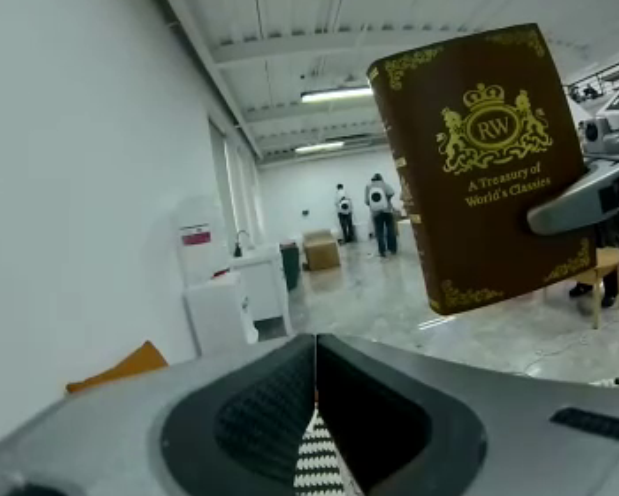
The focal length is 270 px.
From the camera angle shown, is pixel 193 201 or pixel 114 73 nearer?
pixel 114 73

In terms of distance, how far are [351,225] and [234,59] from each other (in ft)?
10.89

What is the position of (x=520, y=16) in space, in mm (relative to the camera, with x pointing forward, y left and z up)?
(1846, -2442, 2512)

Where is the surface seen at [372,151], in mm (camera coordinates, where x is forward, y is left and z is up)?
(4570, -1154, 1740)

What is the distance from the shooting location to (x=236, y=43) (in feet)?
6.81

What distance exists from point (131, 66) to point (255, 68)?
6.409 ft

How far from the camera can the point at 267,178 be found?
14.923 feet

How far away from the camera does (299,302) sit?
3368 millimetres

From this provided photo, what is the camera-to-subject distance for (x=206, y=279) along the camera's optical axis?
1460 millimetres

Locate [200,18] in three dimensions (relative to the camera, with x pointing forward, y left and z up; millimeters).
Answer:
(1631, 922, 1866)

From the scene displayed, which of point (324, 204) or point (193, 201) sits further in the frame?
point (324, 204)

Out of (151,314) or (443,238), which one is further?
(151,314)

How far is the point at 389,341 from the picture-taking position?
6.953 feet

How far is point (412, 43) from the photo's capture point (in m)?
2.20

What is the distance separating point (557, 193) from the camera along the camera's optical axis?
157mm

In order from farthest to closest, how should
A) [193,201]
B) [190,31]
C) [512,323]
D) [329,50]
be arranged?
[329,50], [512,323], [190,31], [193,201]

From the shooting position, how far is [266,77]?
9.347ft

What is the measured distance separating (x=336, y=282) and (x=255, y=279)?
1.66 m

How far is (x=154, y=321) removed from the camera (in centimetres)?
109.4

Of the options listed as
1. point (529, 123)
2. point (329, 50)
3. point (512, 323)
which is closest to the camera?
point (529, 123)

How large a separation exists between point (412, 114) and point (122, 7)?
1.68m

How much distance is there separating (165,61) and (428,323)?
2.94 m

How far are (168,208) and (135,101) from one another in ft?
2.01
